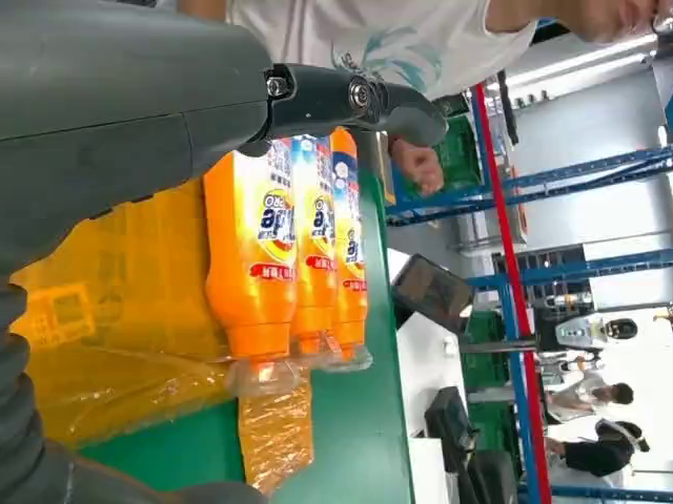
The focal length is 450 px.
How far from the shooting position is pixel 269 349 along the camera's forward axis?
1.323 ft

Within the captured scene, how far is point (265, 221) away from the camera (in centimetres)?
40.8

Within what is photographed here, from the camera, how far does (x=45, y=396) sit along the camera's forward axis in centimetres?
26.5

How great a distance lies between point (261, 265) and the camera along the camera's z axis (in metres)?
0.394

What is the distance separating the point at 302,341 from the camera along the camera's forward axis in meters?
0.480

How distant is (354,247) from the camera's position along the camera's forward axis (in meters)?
0.583

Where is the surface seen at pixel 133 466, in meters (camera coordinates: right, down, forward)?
(-0.144, 0.152, 0.313)

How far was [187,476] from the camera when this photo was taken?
1.178 feet

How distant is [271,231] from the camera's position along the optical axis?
1.343 ft

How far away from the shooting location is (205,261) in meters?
0.414
